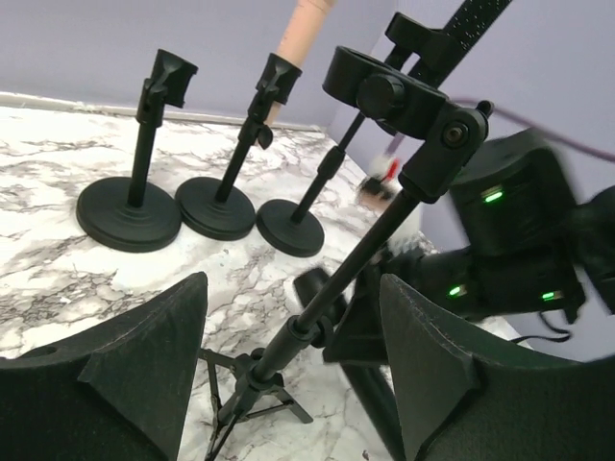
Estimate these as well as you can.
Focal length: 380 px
Which has the larger distance to the camera, the empty round-base stand at (131,206) or the spot at pixel (206,436)? The empty round-base stand at (131,206), I'd say.
farther from camera: the empty clip at (384,91) or the black tripod stand at (316,312)? The black tripod stand is the more distant one.
please estimate depth for the spot at pixel (135,40)
Measure in mm. Looks like 545 mm.
At what distance from the camera does the spot at pixel (154,239) appear, in mm? About 419 mm from the camera.
Say whether the spot at pixel (55,84) is located less than 1000 mm from the camera that shot this. Yes
